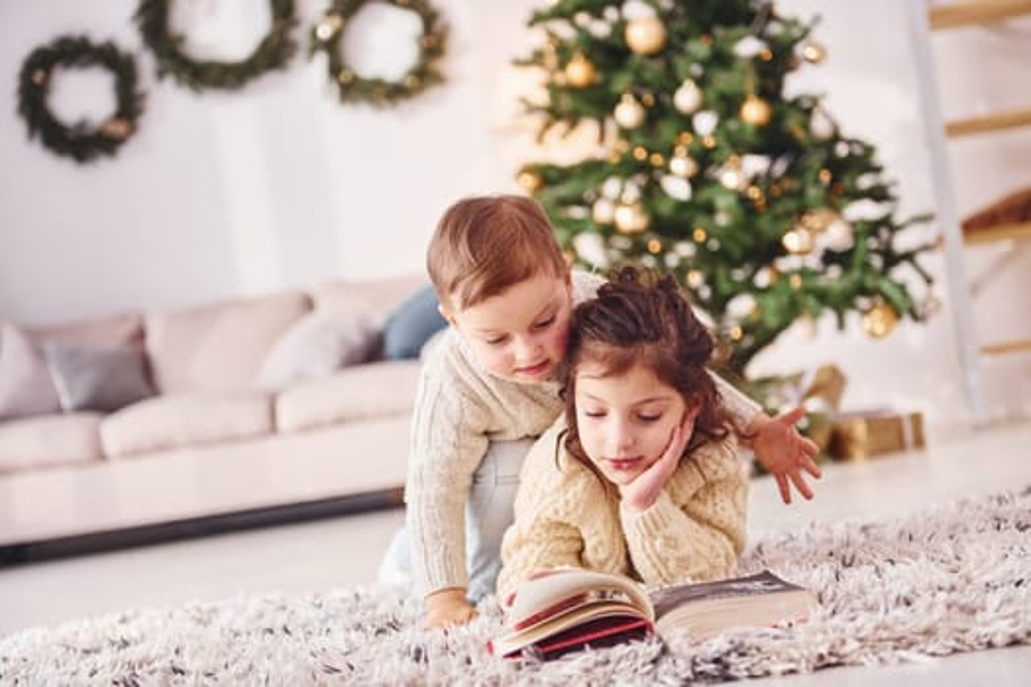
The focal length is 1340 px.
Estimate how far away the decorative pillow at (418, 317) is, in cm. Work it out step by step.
Endpoints: (437, 298), (384, 358)
Physical size ≈ 23.8 cm
Size in the image = √((437 − 384)² + (358 − 298)²) = 80 px
Depth = focal length × physical size / size in the image = 1340 × 23.8 / 80 = 398.6 cm
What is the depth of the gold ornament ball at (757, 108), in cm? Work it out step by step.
Endpoints: (741, 104), (770, 119)
Physical size ≈ 8.1 cm
Size in the image = √((770 − 741)² + (119 − 104)²) = 33 px
Depth = focal length × physical size / size in the image = 1340 × 8.1 / 33 = 328.9 cm
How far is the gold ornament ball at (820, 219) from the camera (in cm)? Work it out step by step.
Endpoints: (806, 229), (831, 209)
Physical size ≈ 8.2 cm
Size in the image = √((831 − 806)² + (229 − 209)²) = 32 px
Depth = focal length × physical size / size in the image = 1340 × 8.2 / 32 = 343.4 cm
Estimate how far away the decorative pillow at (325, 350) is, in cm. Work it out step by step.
Endpoints: (260, 364), (380, 324)
Physical size ≈ 39.4 cm
Size in the image = √((380 − 260)² + (364 − 324)²) = 126 px
Depth = focal length × physical size / size in the image = 1340 × 39.4 / 126 = 419.0 cm
